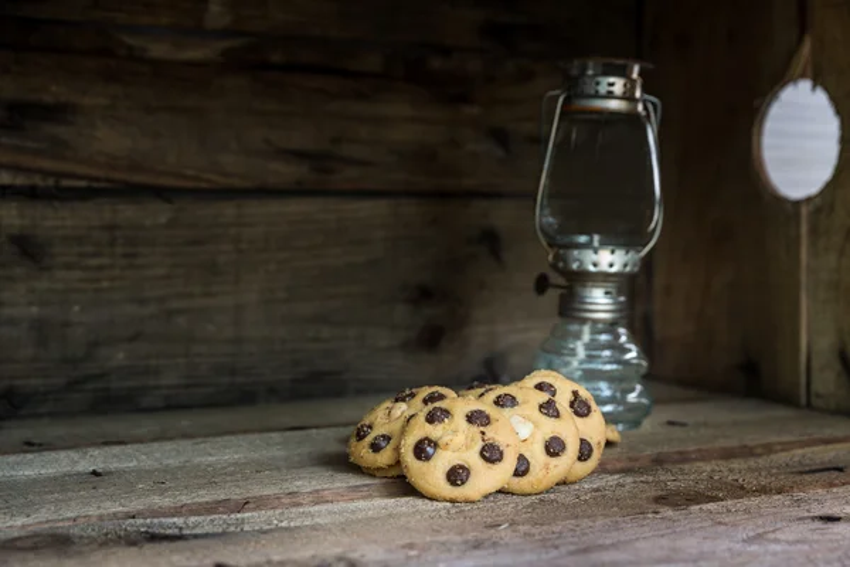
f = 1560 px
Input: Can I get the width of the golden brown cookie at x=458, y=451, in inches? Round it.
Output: 2
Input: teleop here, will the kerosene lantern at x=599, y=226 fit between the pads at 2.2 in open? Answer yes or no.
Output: no
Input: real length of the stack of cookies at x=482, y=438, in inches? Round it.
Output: 5
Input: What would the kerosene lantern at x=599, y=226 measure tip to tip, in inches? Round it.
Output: 9
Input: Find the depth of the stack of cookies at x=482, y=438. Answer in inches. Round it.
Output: 29
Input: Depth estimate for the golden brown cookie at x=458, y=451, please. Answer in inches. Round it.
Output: 29
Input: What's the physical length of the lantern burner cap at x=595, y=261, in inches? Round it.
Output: 2
